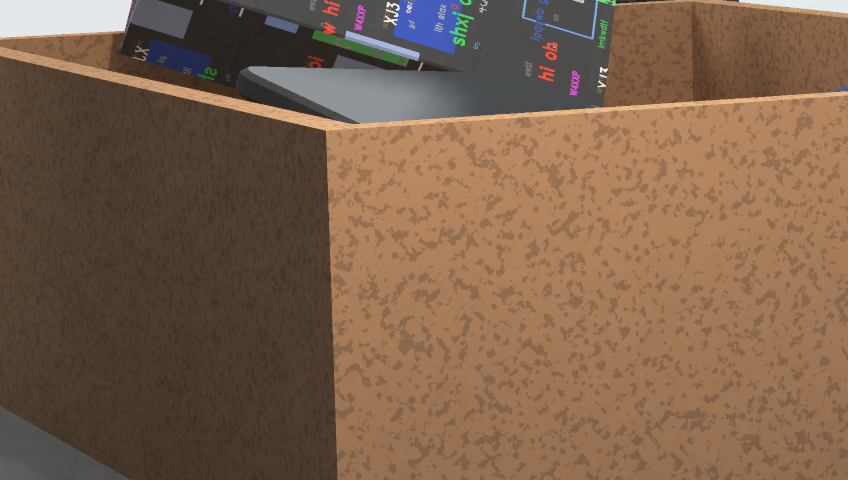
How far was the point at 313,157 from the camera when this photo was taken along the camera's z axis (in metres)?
0.933

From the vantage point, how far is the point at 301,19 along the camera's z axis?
4.163 feet

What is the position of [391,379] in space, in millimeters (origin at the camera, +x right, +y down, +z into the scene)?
(-8, 36, 937)

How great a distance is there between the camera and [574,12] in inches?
51.66

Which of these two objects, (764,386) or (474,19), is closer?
(764,386)

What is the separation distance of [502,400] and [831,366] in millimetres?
95

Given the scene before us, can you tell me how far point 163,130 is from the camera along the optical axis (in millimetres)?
1050

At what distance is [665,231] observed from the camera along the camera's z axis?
0.961 meters

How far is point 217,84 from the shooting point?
4.333 feet

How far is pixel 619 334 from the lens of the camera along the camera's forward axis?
37.75 inches

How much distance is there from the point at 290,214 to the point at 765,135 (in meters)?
0.127

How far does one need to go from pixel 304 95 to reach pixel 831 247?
19.1 centimetres

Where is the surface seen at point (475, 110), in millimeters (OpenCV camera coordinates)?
(16, -40, 1148)

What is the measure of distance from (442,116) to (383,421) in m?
0.206

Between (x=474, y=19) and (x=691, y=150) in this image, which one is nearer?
(x=691, y=150)

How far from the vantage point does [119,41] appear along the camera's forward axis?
1305mm

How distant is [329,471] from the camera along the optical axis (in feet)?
3.082

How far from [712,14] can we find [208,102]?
1.301 ft

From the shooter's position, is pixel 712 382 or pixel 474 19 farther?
pixel 474 19

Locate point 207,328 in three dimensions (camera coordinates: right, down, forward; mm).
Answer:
(-60, 25, 1025)

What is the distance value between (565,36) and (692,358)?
1.153 ft
